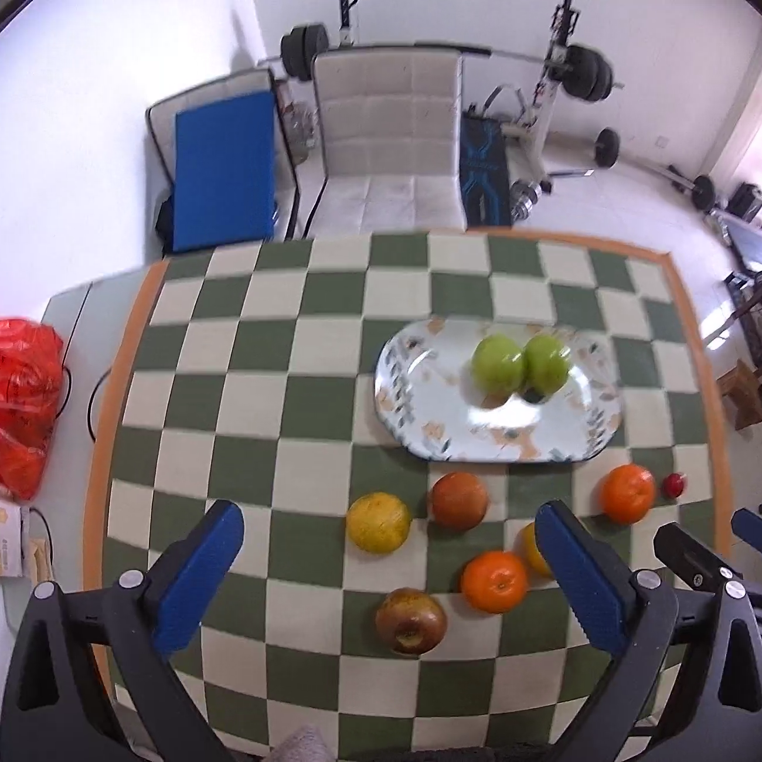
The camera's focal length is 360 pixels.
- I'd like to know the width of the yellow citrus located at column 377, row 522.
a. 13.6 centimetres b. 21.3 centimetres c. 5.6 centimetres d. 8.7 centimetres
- c
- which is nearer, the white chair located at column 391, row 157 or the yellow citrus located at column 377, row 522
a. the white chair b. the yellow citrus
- b
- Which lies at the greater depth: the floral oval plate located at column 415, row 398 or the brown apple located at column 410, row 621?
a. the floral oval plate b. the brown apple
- a
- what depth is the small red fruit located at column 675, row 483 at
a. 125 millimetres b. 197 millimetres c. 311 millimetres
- c
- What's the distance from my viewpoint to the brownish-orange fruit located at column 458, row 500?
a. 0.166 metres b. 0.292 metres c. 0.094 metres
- b
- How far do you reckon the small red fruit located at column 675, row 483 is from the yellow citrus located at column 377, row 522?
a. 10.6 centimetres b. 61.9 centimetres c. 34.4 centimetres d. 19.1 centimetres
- c
